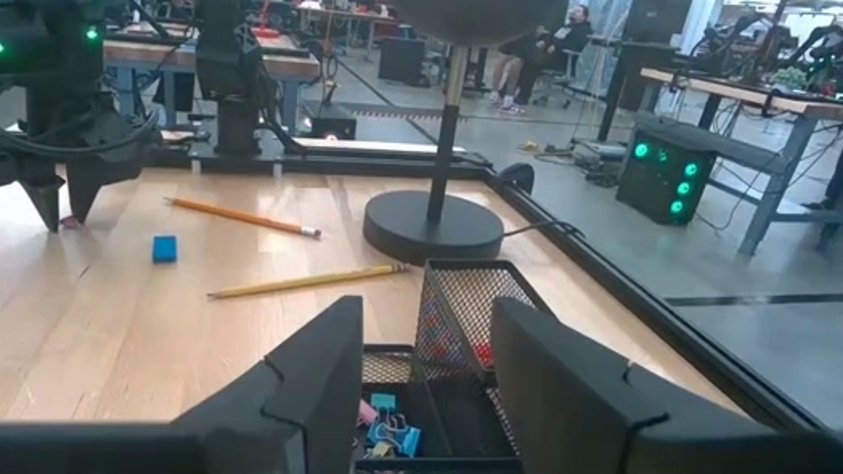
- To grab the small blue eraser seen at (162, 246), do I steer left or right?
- left
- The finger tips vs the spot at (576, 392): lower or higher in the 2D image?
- higher
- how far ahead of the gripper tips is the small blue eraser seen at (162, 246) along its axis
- 35.4 centimeters
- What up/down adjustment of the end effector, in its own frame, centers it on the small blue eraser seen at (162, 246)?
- down by 11.7 centimeters
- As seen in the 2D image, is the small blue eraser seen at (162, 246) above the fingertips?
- yes
